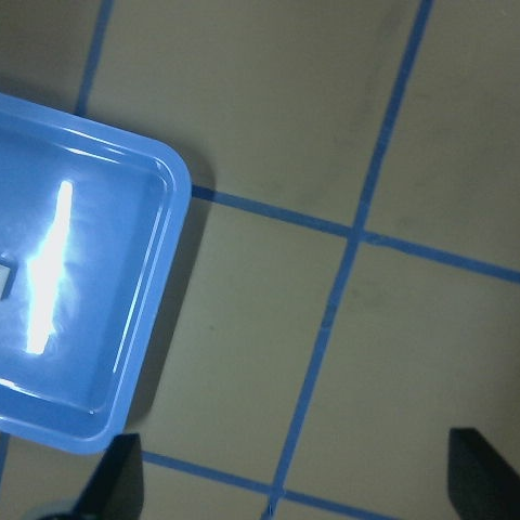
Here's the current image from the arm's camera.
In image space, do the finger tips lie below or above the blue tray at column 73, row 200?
below
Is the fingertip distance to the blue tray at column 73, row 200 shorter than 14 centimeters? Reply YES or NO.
NO
